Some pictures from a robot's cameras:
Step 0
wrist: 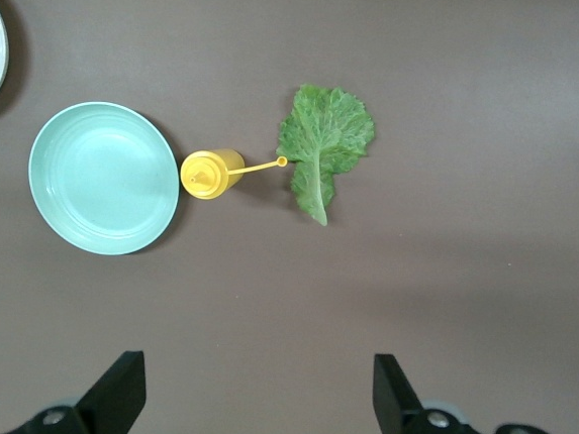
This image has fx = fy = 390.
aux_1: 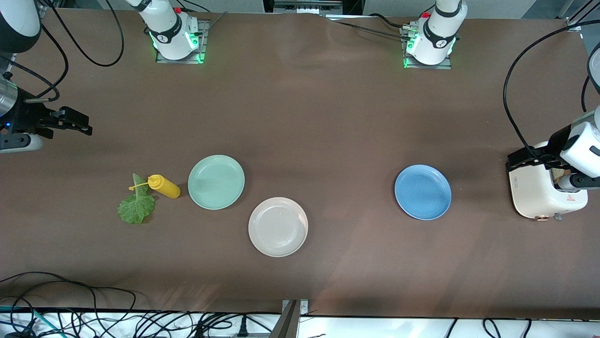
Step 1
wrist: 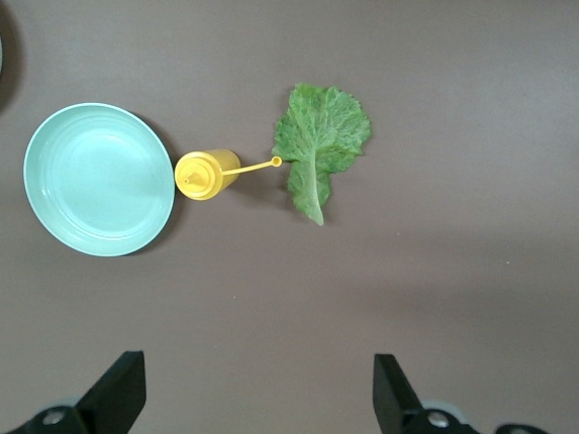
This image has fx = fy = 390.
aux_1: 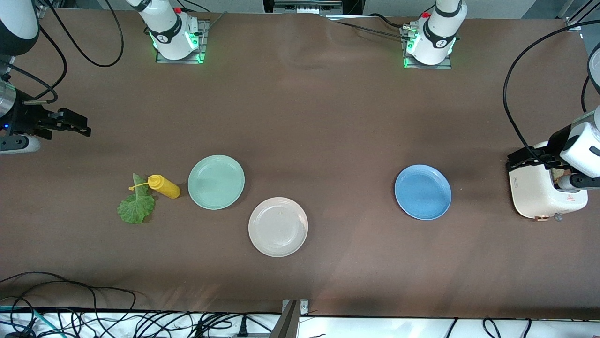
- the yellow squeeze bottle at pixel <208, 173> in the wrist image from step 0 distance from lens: 371 millimetres
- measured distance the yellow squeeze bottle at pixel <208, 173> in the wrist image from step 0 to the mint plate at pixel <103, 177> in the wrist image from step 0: 230 millimetres
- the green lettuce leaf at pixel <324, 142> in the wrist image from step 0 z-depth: 490 millimetres
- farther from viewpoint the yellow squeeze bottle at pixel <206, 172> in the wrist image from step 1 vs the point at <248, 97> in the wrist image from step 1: the point at <248, 97> in the wrist image from step 1
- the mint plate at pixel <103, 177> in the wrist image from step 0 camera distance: 522 millimetres
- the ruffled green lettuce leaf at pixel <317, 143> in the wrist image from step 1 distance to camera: 487 millimetres
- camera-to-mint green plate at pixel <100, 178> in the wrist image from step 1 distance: 520 millimetres
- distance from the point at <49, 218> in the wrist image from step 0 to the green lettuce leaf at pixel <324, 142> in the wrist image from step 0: 377 millimetres
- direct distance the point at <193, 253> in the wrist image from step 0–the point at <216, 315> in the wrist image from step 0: 97 millimetres
